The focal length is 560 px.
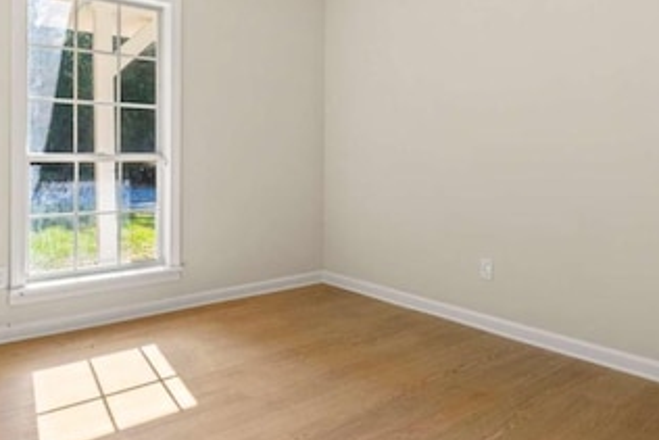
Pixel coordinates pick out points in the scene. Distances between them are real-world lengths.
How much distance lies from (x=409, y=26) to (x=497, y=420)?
8.97ft

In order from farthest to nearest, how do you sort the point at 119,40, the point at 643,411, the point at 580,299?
the point at 119,40 > the point at 580,299 > the point at 643,411

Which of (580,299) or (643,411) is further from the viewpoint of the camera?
(580,299)

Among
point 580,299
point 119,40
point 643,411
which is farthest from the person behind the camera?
point 119,40

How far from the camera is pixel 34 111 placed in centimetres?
346

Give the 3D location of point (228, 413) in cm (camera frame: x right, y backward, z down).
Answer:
(-45, -254, 84)

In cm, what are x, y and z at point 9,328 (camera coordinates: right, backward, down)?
(-191, -338, 63)

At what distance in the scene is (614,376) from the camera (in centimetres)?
295

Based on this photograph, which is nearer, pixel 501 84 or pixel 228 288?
pixel 501 84

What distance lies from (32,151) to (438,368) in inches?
109

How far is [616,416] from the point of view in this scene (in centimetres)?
253

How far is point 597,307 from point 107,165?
3190 millimetres

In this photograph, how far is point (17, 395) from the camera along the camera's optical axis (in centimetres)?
268

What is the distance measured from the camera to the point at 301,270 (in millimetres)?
4806

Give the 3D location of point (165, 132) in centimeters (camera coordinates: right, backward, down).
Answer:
(-119, -399, -65)

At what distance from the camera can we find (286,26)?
14.6 feet

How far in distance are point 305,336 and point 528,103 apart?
198cm

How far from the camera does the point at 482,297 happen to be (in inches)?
145

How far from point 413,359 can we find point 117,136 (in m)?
2.45

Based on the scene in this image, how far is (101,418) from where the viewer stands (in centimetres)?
248

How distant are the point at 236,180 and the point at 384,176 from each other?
1154mm

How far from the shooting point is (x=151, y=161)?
3970 mm
